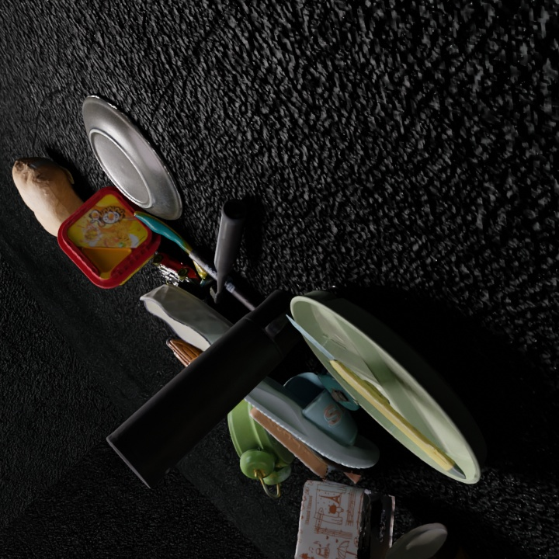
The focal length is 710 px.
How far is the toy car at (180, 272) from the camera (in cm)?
97.5
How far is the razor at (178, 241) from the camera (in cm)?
91.0
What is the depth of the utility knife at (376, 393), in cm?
63.7
